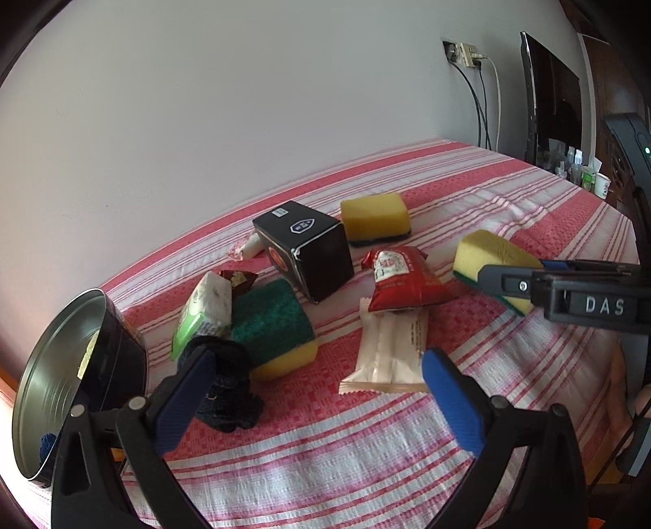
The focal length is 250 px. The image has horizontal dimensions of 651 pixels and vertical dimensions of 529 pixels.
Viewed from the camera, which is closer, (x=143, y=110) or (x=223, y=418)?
(x=223, y=418)

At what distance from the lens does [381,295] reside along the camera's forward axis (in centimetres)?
15.1

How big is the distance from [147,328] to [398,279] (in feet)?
0.876

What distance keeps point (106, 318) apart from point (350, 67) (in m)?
0.566

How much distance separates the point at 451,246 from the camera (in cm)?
20.9

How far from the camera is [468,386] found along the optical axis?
0.230 ft

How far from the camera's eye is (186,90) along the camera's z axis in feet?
0.970

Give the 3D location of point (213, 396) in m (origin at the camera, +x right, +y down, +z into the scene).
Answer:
(-0.056, 0.064, 0.115)

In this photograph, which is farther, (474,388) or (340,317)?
(340,317)

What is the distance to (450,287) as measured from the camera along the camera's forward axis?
17.5cm

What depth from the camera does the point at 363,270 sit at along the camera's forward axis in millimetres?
217

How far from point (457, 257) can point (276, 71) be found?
442 mm

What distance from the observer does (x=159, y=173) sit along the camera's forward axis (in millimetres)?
361

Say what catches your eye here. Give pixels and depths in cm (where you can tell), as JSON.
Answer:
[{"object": "green-topped sponge", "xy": [273, 326], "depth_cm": 15.5}, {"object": "round tin", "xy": [45, 399]}, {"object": "dark screen", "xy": [549, 110]}, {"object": "green tissue pack", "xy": [204, 313], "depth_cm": 14.9}, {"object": "beige snack packet", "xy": [391, 350], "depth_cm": 12.8}, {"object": "red snack packet", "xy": [403, 281], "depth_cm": 15.2}]

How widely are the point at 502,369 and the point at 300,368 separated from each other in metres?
0.132

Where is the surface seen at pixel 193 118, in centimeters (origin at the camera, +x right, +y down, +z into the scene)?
(-22.0, -28.1, 33.2)

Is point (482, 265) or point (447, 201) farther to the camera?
point (447, 201)

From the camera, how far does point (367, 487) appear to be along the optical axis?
9.1cm
